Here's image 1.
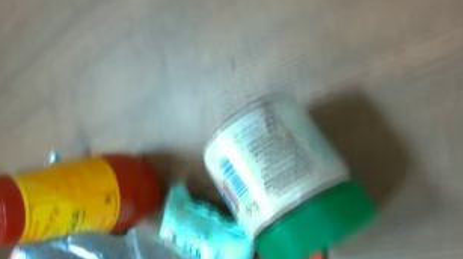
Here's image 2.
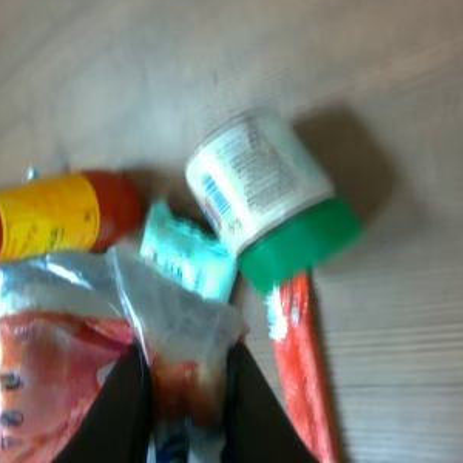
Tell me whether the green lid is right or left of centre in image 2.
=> right
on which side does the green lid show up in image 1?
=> right
